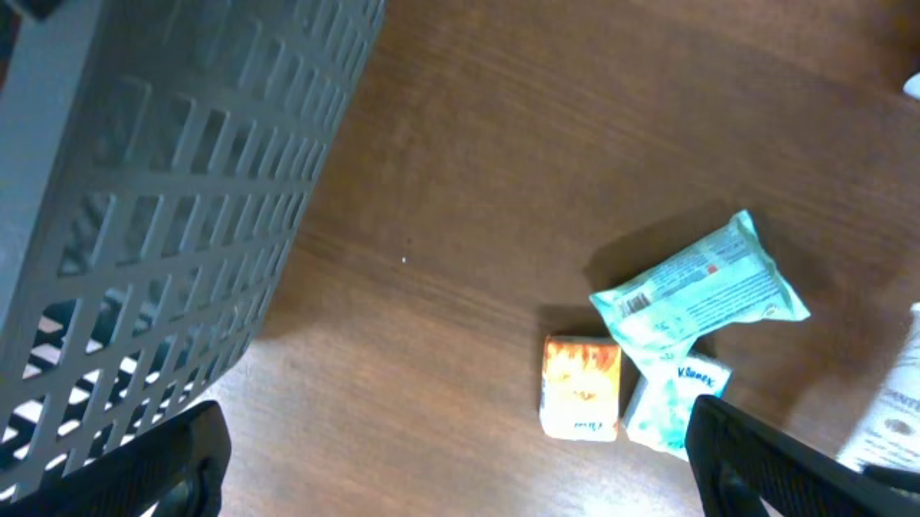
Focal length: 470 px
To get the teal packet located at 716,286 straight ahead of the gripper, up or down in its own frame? Down
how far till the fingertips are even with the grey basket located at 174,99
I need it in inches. About 3.8 inches
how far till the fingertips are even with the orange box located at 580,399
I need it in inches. About 7.7 inches
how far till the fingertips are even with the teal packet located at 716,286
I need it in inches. About 8.2 inches
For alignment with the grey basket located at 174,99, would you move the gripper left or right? Left
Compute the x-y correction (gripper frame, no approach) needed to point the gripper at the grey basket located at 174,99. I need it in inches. 3.9 inches left, 2.0 inches up
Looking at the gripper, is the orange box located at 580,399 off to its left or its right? Right
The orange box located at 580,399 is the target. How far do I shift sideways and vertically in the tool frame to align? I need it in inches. 3.4 inches right, 6.8 inches down
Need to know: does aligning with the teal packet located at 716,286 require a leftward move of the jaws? No
